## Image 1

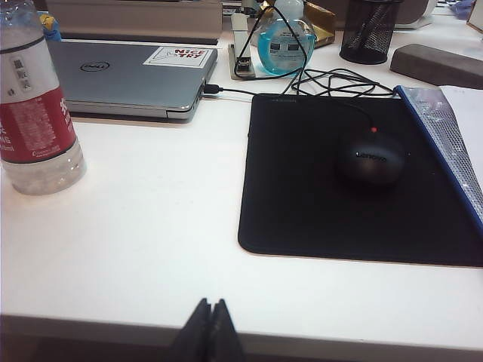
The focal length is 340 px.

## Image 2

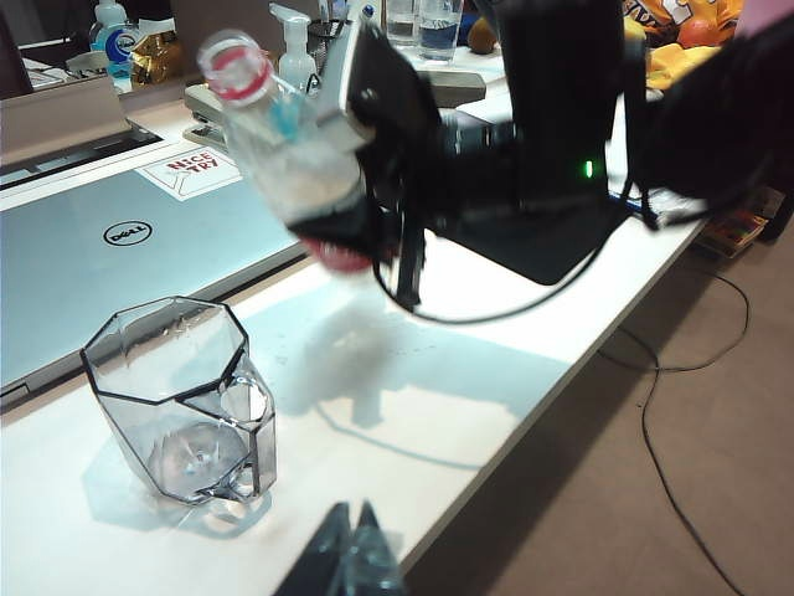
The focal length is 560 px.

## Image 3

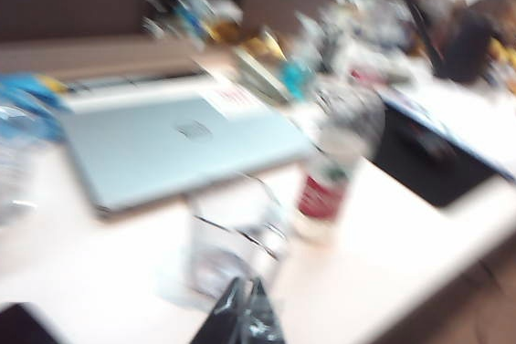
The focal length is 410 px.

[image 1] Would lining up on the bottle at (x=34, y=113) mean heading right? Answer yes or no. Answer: no
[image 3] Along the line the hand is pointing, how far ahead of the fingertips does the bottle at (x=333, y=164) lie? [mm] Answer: 297
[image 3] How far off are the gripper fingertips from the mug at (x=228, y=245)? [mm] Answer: 271
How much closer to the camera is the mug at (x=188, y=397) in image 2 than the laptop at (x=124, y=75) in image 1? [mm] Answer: 204
